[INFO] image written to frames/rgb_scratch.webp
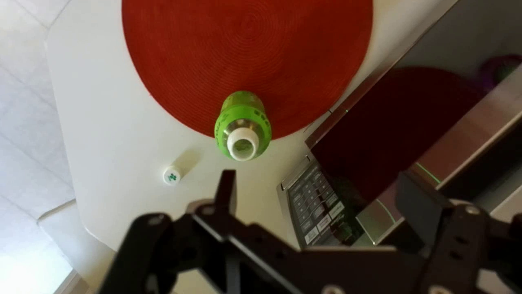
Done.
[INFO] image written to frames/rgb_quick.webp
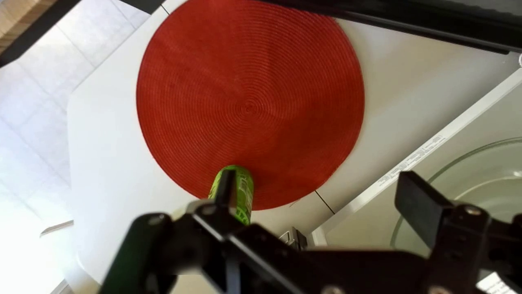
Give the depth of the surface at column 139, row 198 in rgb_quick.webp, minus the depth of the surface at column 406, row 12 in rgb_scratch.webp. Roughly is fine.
8 centimeters
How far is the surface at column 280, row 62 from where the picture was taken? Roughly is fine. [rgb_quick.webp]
approximately 47 centimeters
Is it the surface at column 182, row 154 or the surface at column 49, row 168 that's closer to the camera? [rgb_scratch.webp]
the surface at column 182, row 154
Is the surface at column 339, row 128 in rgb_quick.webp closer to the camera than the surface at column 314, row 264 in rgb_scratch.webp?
no
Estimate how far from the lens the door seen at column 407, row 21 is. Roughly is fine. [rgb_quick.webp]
approximately 45 centimeters
